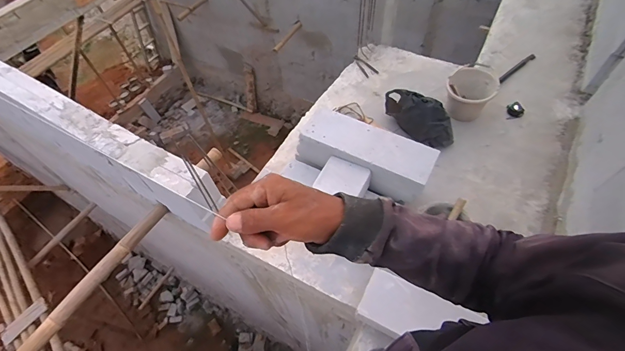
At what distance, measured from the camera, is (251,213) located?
32.2 cm

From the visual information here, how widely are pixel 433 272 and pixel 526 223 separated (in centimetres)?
143.8

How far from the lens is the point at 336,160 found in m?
1.44

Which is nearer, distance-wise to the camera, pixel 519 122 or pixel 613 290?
pixel 613 290

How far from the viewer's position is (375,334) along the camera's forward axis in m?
1.30

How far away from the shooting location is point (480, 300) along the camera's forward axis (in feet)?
1.28

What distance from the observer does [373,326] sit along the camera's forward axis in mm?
1279

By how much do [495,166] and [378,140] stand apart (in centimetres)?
68.5

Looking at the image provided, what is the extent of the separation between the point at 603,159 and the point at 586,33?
4.786ft

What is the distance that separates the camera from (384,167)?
1.37 meters

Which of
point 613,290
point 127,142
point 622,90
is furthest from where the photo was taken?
point 127,142

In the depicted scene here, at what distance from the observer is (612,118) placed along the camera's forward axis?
4.228 ft

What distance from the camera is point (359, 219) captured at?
0.33 m

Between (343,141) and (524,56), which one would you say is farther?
(524,56)

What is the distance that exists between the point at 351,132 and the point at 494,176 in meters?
0.77

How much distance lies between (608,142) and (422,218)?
1.36 m

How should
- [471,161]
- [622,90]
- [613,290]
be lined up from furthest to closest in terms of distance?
1. [471,161]
2. [622,90]
3. [613,290]

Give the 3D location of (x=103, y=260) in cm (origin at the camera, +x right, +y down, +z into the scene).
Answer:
(-99.2, 40.6, 158.1)

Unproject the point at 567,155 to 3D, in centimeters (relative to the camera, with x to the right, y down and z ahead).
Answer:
(124.9, -10.0, 162.8)

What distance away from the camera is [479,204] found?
1.58m

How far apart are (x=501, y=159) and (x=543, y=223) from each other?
369 millimetres

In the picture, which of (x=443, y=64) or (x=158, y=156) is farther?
(x=443, y=64)

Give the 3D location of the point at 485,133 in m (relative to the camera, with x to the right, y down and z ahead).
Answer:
(0.912, -0.219, 1.758)
